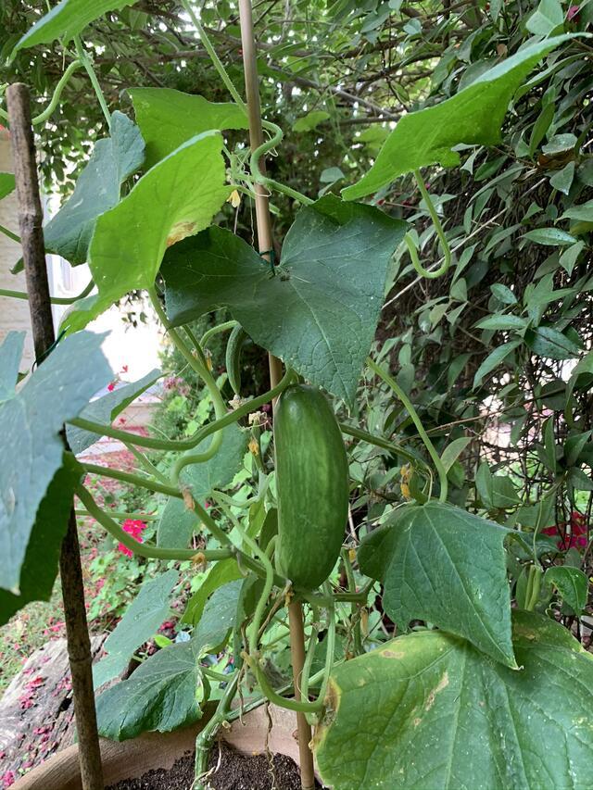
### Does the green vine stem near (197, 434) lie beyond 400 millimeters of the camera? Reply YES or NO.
YES

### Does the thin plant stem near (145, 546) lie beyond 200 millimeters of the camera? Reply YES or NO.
YES

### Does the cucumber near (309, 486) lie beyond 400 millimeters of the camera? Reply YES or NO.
YES

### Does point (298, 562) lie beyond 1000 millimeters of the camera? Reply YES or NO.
NO

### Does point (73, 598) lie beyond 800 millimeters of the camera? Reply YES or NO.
NO

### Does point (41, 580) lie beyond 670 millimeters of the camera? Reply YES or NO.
NO

